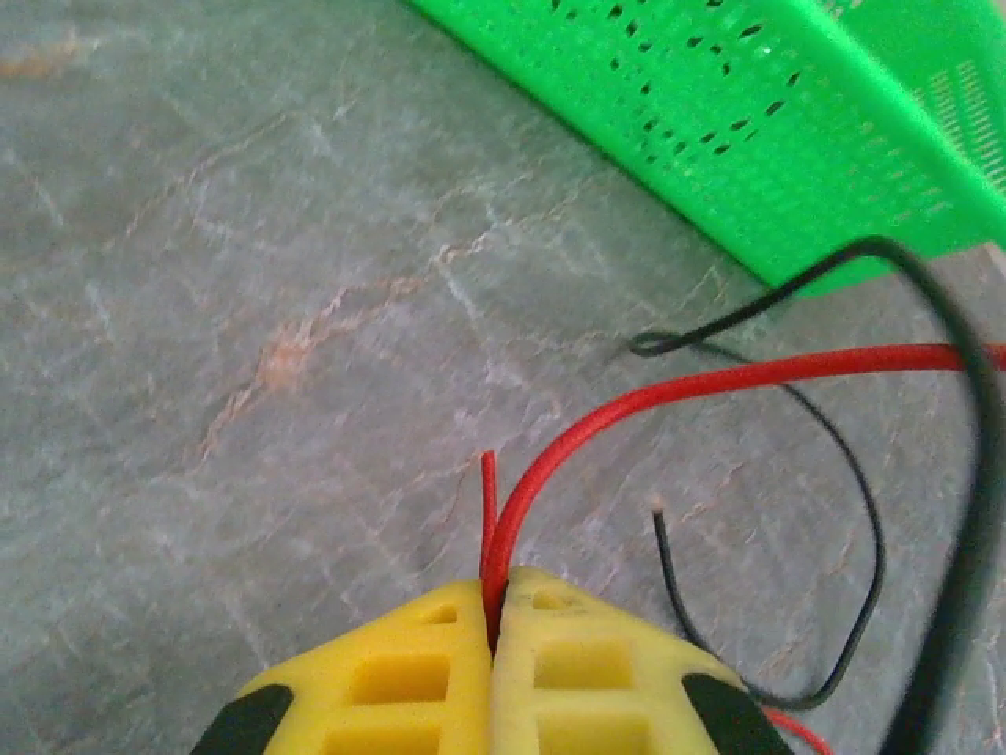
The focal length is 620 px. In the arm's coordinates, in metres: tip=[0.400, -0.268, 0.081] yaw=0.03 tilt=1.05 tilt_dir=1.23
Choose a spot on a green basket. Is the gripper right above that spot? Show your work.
Green basket: at (805, 126)
Spot straight below the gripper: (359, 643)
Error right in the picture ≈ 0.111 m
Error up in the picture ≈ 0.158 m
Picture right, in the arm's axes = (cos(yaw), sin(yaw)) = (cos(0.03), sin(0.03)) = (1.000, 0.030)
Picture up, in the arm's axes = (-sin(yaw), cos(yaw)) = (-0.030, 1.000)
Move = error right × picture right + error up × picture up = 0.111 × (1.000, 0.030) + 0.158 × (-0.030, 1.000) = (0.106, 0.161) m
New position = tip + move = (0.400, -0.268) + (0.106, 0.161) = (0.506, -0.107) m
Distance to move = √(0.106² + 0.161²) = 0.193 m
Lined up (within 0.02 m)? 0.193 ≥ 0.02, so no
